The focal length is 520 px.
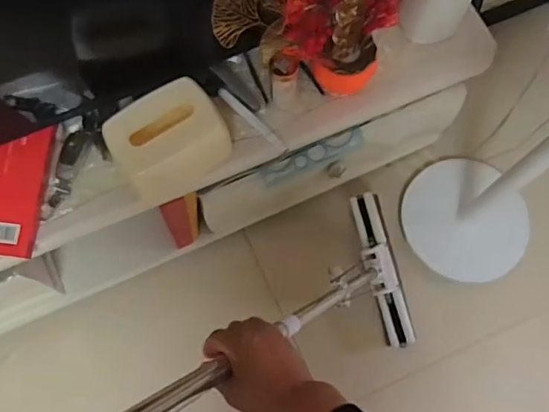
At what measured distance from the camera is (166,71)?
0.85 meters

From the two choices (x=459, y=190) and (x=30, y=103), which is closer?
(x=30, y=103)

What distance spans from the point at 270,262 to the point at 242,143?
490mm

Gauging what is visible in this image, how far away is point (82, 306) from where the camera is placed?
1.25 m

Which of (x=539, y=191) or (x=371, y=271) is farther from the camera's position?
(x=539, y=191)

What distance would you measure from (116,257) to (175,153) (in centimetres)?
49.3

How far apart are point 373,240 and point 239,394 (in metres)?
0.73

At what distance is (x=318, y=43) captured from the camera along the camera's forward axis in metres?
0.74

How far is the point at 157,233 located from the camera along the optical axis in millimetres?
1170

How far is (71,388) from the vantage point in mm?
1266

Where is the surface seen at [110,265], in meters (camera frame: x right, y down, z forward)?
(-0.367, 0.134, 1.168)

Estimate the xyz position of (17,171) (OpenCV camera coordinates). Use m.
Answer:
(-0.401, -0.054, 0.814)

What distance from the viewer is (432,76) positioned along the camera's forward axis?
940mm

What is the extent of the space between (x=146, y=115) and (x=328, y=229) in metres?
0.64

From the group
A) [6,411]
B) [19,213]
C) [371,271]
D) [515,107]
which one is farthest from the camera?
[515,107]

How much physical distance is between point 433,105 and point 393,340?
0.51m

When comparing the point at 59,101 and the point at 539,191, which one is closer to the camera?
the point at 59,101

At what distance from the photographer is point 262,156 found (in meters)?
0.83

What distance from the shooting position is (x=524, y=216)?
120.8 cm

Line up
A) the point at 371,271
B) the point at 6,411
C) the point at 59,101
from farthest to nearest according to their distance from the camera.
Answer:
the point at 6,411
the point at 371,271
the point at 59,101

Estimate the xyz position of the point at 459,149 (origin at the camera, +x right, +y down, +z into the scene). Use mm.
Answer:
(492, -149, 1389)

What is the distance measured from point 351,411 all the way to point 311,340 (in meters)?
0.65

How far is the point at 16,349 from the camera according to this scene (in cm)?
119.7
